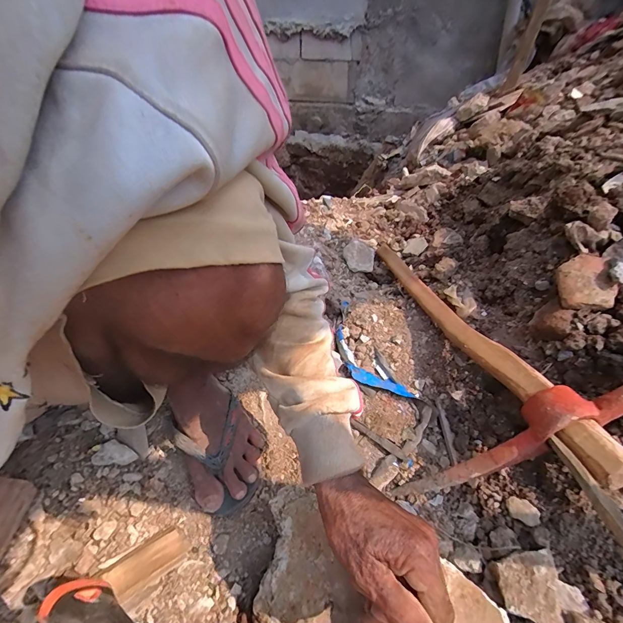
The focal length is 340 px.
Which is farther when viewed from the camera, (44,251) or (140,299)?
(140,299)

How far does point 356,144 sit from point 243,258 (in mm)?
2267

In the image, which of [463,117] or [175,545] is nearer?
[175,545]

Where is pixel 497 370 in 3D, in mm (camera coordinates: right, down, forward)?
(267, 85, 489)

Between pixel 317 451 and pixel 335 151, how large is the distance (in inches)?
91.21

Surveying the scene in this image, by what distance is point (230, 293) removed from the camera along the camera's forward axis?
15.4 cm

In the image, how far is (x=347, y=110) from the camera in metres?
2.001

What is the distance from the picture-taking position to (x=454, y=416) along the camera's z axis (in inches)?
21.87

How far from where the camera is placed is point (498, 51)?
59.67 inches

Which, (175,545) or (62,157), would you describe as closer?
(62,157)

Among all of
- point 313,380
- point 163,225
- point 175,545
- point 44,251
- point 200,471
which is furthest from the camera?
point 200,471

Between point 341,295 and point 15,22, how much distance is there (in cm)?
65.0

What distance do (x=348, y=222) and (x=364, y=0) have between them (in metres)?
1.332

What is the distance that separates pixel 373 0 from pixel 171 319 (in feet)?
6.747

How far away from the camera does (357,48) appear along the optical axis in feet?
5.771

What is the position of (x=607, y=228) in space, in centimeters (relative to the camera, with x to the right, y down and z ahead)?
(47.0, -13.3, 54.1)

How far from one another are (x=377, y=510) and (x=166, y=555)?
284mm

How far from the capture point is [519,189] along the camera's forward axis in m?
0.761

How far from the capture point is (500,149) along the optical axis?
99.6cm

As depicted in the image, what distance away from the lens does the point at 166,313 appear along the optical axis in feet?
0.459

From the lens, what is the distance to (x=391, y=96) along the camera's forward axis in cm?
193.4

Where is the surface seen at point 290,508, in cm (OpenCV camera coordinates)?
(-2.5, 23.2, 40.0)

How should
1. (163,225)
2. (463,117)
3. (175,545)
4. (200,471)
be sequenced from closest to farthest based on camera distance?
(163,225)
(175,545)
(200,471)
(463,117)
